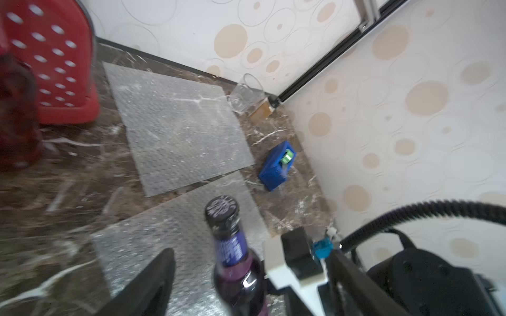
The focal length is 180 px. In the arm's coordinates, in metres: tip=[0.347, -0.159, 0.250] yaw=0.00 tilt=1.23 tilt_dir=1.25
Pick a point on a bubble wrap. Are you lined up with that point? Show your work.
Bubble wrap: pixel (187, 139)
Where the gripper would land, going straight down: (133, 282)
Offset right in the picture ≈ 0.019 m
Offset up in the picture ≈ 0.249 m
Picture right, in the arm's axes = (cos(yaw), sin(yaw)) = (cos(0.00), sin(0.00)) = (1.000, 0.000)
Picture up, in the arm's axes = (-sin(yaw), cos(yaw)) = (0.000, 1.000)
Move = offset right × picture right + offset up × picture up = 0.019 × (1.000, 0.000) + 0.249 × (0.000, 1.000) = (0.019, 0.249) m
Goal = tip + move = (0.347, -0.159) + (0.019, 0.249) = (0.366, 0.090) m
Distance to move = √(0.019² + 0.249²) = 0.250 m
Lined up (within 0.02 m)? 0.250 ≥ 0.02, so no
